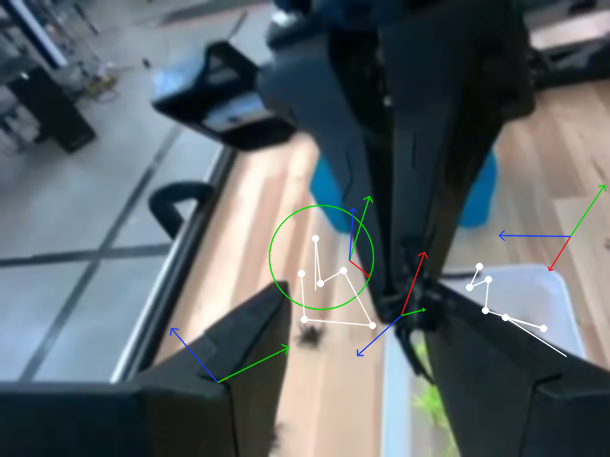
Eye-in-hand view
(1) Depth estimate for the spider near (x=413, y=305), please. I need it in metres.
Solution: 0.098 meters.
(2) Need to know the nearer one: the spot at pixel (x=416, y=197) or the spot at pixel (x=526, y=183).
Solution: The spot at pixel (x=416, y=197).
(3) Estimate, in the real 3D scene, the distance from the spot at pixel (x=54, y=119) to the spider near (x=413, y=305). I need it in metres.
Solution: 3.509 meters.
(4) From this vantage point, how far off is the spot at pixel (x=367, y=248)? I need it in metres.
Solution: 0.110 meters.
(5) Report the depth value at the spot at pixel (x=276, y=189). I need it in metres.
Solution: 0.564 meters.
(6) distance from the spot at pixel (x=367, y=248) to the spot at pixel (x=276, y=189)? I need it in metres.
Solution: 0.461 meters.
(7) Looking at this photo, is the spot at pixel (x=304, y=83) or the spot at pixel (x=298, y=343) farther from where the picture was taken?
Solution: The spot at pixel (x=298, y=343).
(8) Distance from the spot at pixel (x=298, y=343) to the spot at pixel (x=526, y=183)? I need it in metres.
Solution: 0.297 meters.
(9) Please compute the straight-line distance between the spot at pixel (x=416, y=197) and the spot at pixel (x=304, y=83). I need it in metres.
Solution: 0.047 meters.
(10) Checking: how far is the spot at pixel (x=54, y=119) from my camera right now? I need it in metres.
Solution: 2.997 meters.
